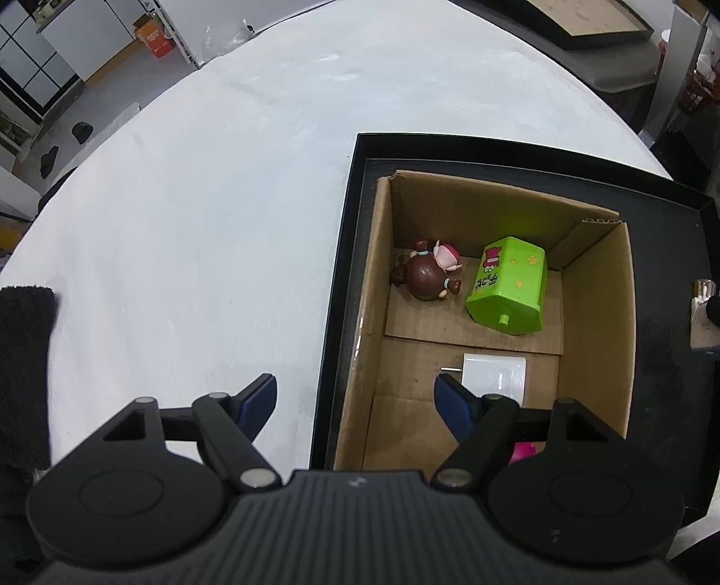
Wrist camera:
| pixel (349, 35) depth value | 35.0 cm. |
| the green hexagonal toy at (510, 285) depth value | 17.7 cm. |
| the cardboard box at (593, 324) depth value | 16.6 cm. |
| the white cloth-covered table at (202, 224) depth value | 29.4 cm. |
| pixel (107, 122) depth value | 114.4 cm. |
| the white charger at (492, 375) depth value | 19.4 cm. |
